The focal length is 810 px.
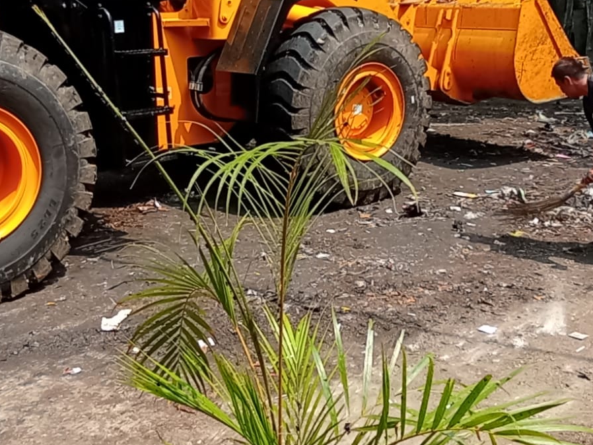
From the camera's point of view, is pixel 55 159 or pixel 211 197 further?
pixel 211 197

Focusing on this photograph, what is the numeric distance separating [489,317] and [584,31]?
12.1 metres

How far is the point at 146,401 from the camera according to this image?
344 centimetres

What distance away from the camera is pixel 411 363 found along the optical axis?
3.71 meters

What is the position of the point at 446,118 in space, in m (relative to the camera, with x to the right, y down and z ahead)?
(1.78, -1.23, 9.48)

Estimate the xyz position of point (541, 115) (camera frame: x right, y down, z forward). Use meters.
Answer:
(2.88, -1.25, 9.38)

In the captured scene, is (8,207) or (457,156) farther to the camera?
(457,156)

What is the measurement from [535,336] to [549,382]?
0.47 meters

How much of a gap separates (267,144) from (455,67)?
220 inches

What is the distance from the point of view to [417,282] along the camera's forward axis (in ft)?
15.1

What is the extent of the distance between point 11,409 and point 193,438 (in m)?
0.80

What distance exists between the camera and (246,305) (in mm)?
2162

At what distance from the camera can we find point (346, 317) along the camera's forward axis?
13.6ft

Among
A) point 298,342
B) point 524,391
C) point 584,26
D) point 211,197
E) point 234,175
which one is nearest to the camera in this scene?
point 234,175

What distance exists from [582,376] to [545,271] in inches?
50.7

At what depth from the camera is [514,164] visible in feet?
23.4

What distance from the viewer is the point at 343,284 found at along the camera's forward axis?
4.57 metres

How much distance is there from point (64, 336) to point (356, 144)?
2.28 meters

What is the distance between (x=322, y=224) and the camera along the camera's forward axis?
5597 mm

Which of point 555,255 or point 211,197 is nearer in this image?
point 555,255

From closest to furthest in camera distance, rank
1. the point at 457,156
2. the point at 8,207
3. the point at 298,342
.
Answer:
the point at 298,342, the point at 8,207, the point at 457,156

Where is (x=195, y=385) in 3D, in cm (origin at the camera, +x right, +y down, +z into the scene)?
(-30, 48, 246)

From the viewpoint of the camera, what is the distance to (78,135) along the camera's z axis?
4.36 metres
